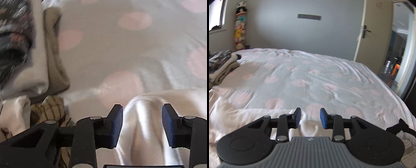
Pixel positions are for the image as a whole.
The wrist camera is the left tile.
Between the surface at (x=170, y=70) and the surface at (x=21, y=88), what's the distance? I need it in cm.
23.8 cm.
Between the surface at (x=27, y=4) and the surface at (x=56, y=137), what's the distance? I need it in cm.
38.0 cm.
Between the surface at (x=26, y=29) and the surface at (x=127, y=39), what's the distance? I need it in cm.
19.1 cm.
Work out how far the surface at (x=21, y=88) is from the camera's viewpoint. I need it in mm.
300 mm.
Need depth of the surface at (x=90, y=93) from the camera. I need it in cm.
33.4 cm.
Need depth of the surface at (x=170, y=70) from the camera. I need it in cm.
31.7 cm.
